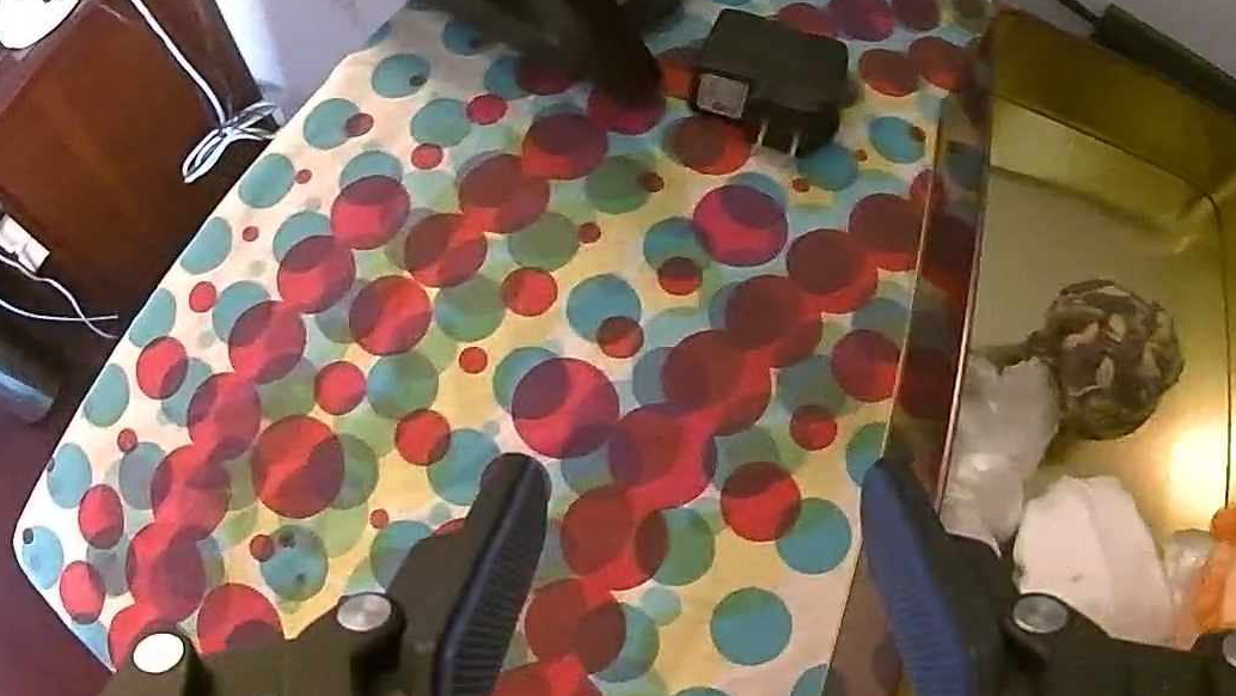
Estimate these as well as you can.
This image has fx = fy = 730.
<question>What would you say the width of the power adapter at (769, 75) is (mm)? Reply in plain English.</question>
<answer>The estimated width of the power adapter at (769, 75) is 56 millimetres.</answer>
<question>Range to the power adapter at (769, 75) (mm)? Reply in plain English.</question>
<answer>The power adapter at (769, 75) has a depth from the camera of 257 millimetres.</answer>
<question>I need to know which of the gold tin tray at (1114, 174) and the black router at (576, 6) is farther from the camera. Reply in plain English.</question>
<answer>In this photo, of the gold tin tray at (1114, 174) and the black router at (576, 6), the more distant one is the gold tin tray.</answer>
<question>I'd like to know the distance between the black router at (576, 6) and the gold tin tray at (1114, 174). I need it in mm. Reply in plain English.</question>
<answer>The estimated distance from the gold tin tray at (1114, 174) to the black router at (576, 6) is 237 millimetres.</answer>
